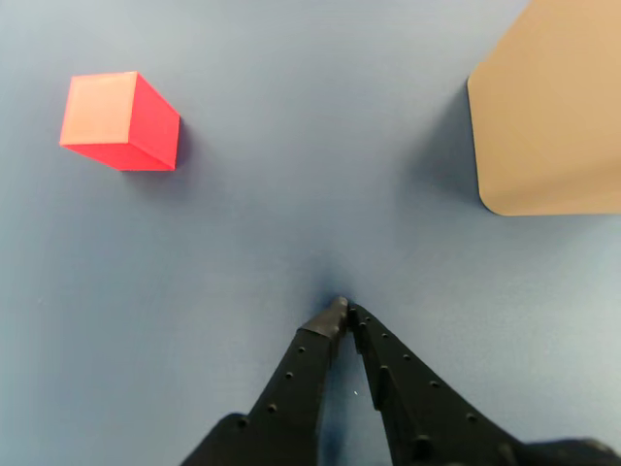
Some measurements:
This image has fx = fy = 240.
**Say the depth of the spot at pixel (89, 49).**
Roughly 18 cm.

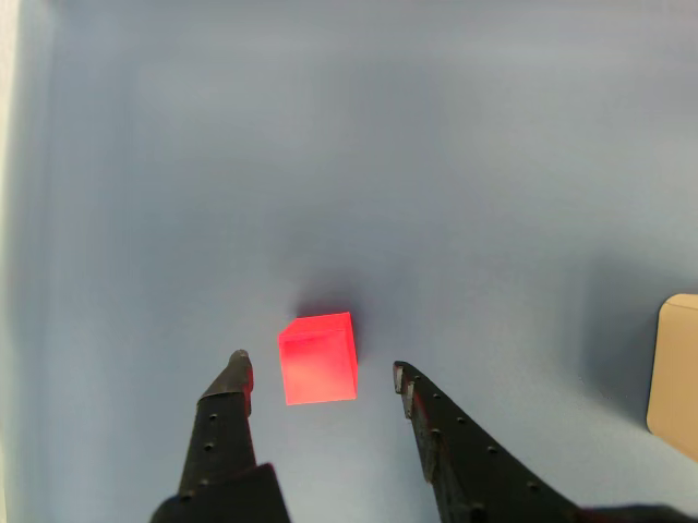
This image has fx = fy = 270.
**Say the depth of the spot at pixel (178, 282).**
Roughly 17 cm.

